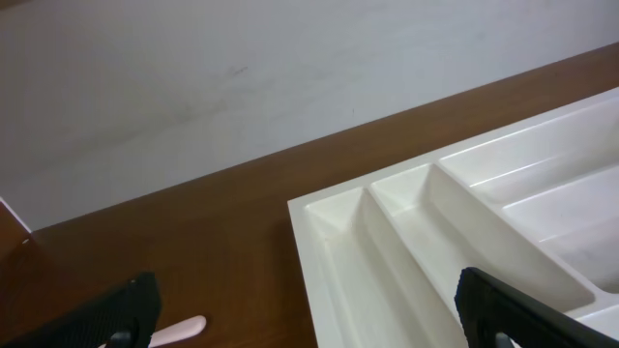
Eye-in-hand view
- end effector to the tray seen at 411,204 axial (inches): 9.9
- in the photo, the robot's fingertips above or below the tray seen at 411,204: below
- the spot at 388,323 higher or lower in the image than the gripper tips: lower
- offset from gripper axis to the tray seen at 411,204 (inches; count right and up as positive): 4.8, -4.9
